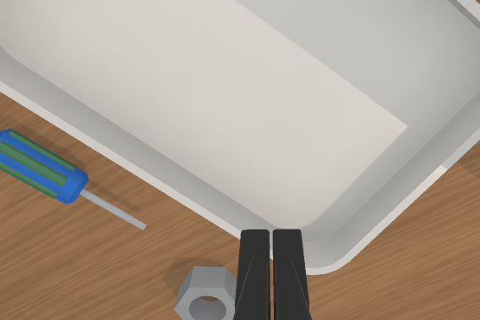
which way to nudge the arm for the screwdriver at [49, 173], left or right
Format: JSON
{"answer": "left"}
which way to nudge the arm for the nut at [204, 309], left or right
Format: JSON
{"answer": "left"}
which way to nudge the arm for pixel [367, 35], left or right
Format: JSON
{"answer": "right"}
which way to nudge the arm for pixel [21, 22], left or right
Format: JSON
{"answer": "left"}
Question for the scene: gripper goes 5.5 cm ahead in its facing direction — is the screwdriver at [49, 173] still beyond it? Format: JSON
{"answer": true}
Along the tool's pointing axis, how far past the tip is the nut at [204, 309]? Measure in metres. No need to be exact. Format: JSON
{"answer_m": 0.14}
